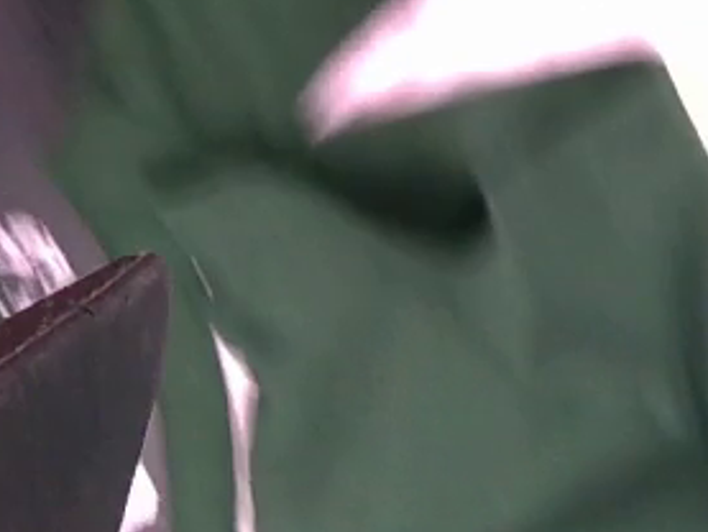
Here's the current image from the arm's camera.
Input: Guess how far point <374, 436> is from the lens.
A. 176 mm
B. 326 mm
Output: B
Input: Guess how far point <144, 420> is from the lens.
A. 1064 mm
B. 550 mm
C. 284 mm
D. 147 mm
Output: D
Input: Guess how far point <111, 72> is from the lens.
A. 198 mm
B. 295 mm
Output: B
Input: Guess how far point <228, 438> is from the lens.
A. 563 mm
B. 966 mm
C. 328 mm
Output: C
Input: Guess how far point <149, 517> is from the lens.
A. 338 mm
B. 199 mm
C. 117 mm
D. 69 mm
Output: A
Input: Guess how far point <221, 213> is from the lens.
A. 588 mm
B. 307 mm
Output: B
